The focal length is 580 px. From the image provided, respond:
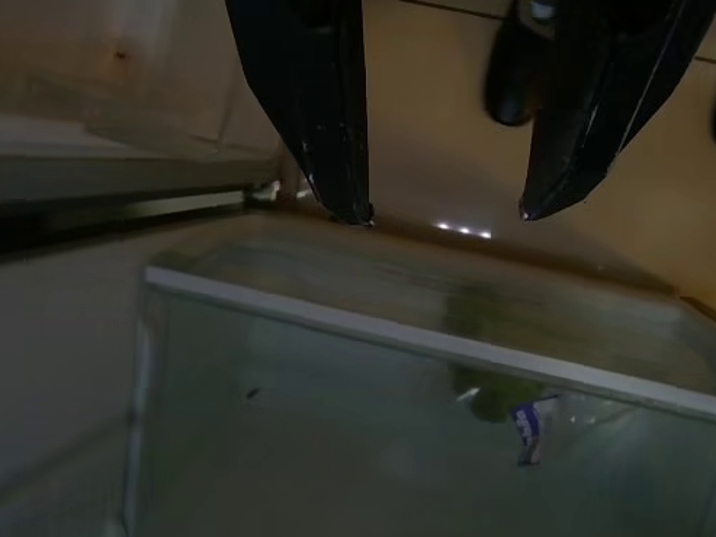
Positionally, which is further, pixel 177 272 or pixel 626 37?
pixel 177 272

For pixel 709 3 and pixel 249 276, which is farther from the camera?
pixel 249 276

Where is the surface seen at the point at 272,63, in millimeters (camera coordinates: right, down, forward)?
(-11, -26, 73)

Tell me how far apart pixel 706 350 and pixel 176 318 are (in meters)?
0.457

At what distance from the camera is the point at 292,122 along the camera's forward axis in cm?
8.1

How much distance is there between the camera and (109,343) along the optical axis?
0.404 metres

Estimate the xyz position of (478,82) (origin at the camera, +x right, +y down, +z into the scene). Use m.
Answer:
(0.141, -0.219, 0.671)

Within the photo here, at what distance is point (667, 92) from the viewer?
0.072 metres

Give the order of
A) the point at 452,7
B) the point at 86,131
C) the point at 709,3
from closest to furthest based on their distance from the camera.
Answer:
the point at 709,3
the point at 86,131
the point at 452,7

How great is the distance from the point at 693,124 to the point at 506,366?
0.433m

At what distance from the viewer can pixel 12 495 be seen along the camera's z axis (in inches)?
13.13

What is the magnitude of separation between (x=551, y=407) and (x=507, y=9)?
442 mm

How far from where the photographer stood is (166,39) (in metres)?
0.349

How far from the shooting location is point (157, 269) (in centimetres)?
42.6

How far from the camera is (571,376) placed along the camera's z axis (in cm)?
39.4

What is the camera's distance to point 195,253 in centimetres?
48.0

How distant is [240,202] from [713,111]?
54.6cm

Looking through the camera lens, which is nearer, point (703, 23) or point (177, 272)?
point (703, 23)

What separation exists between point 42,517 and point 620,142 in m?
0.410

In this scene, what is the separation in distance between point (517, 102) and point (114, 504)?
1.850ft

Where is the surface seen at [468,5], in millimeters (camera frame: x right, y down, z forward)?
(126, -301, 653)

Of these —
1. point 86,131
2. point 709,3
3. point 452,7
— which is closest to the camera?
point 709,3

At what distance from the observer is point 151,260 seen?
43.7 cm
